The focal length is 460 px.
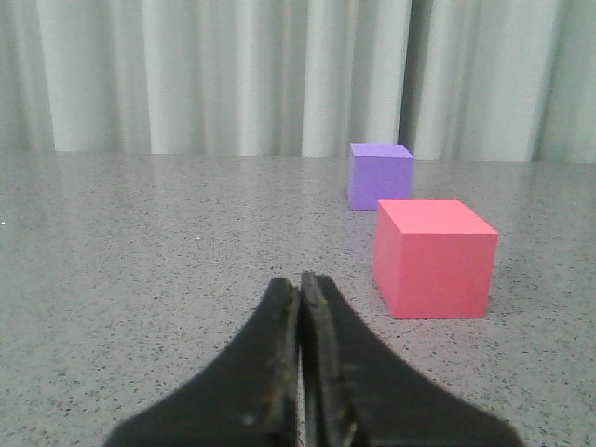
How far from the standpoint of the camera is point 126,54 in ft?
2.25

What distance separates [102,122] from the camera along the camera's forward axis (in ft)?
2.33

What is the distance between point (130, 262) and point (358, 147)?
10.46 inches

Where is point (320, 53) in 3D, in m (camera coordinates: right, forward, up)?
(0.032, 0.657, 0.214)

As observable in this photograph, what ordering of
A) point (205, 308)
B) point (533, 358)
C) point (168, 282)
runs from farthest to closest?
point (168, 282) > point (205, 308) > point (533, 358)

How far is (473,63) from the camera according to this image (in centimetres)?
70.4

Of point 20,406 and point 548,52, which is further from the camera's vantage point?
point 548,52

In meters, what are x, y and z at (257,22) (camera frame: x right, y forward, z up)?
(-0.058, 0.649, 0.255)

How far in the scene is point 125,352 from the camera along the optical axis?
0.26 metres

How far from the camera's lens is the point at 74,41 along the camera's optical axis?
0.66m

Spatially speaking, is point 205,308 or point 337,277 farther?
point 337,277

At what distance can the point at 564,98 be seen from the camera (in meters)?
0.72

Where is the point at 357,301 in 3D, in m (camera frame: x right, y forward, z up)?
(0.040, 0.313, -0.067)

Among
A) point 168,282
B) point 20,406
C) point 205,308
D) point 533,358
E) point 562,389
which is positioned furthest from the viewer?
point 168,282

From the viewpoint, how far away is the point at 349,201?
48.8 centimetres

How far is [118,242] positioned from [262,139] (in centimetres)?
35.7

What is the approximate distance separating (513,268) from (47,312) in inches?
13.40

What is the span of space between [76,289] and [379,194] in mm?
293

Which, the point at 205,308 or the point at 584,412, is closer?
the point at 584,412

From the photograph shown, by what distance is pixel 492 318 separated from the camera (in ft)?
0.98

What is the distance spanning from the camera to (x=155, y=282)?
331mm

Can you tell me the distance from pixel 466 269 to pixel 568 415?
0.302 ft

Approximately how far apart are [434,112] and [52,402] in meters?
0.62
